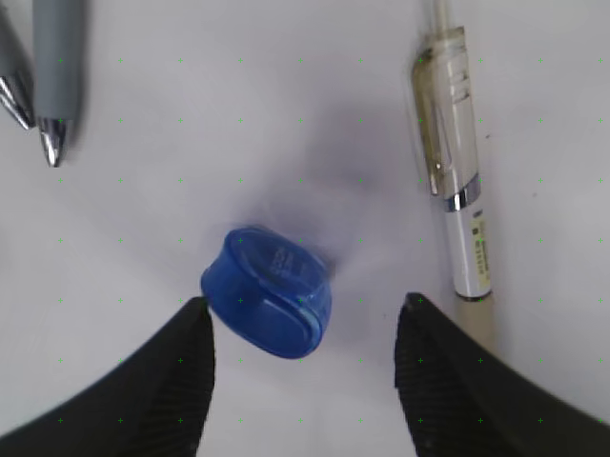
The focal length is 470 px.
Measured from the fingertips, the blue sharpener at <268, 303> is 12 mm away.
